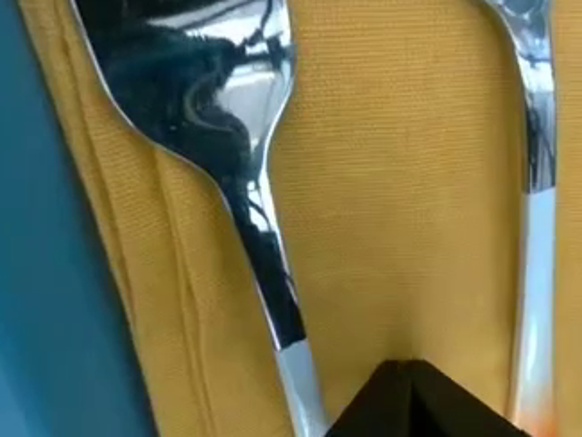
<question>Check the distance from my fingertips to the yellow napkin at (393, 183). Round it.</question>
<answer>0.04 m.</answer>
